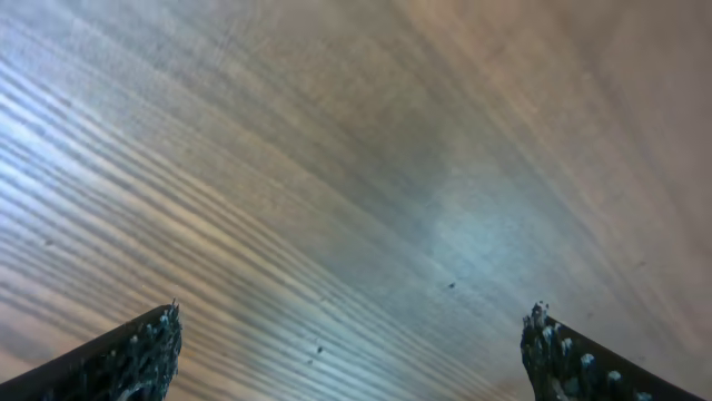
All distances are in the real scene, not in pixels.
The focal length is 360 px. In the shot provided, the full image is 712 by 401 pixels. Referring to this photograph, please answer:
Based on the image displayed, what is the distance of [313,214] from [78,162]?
0.344ft

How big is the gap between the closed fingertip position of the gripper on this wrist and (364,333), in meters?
0.139

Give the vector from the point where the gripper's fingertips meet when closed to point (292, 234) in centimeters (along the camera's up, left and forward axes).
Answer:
(1.7, 3.3, 9.3)

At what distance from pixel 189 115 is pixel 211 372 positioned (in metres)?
0.151

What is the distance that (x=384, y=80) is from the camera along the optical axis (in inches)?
6.57

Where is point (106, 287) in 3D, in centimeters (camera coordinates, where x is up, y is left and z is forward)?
(-4.3, 12.5, 17.8)

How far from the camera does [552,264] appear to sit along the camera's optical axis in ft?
0.778

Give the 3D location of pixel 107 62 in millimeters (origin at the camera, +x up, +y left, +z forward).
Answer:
(55, 99, 141)

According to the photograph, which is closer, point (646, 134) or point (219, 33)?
point (219, 33)

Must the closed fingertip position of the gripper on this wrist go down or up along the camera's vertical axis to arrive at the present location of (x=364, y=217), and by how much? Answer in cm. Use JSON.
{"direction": "up", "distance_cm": 2.5}

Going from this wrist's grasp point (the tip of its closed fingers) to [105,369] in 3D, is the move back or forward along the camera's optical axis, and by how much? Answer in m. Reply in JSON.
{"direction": "back", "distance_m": 0.028}

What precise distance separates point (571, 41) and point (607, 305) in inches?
7.80

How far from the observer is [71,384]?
60mm

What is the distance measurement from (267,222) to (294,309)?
0.189 ft

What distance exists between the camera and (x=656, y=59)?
193 mm

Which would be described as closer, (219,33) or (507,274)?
(219,33)

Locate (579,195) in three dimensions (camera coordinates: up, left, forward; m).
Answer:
(0.004, -0.136, 0.219)

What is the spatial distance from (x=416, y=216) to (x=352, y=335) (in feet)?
0.285

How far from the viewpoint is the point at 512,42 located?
6.79 inches

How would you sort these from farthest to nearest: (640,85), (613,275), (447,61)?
1. (613,275)
2. (640,85)
3. (447,61)

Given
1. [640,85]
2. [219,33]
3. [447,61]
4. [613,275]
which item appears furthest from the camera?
[613,275]

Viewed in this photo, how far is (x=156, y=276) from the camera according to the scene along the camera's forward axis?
0.594ft

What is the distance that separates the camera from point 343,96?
0.544ft

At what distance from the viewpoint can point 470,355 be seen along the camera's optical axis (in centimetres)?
25.6

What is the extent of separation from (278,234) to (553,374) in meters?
0.137

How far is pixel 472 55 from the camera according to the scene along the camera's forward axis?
171 mm

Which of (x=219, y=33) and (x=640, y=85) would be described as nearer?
(x=219, y=33)
